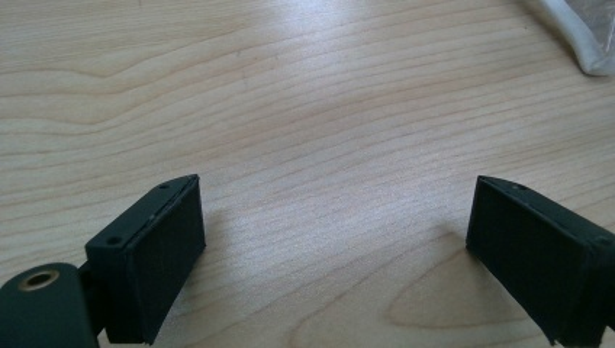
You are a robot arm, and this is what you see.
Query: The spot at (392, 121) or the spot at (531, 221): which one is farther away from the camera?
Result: The spot at (392, 121).
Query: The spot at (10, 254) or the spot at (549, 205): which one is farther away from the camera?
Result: The spot at (10, 254).
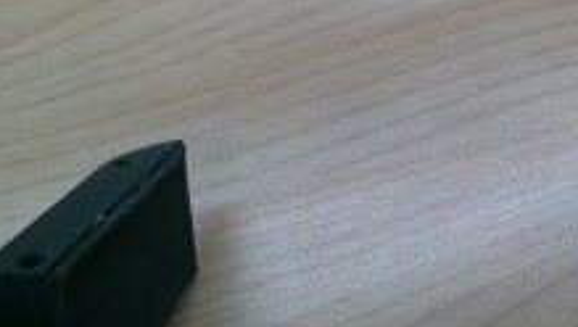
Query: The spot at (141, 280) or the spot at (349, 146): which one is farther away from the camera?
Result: The spot at (349, 146).
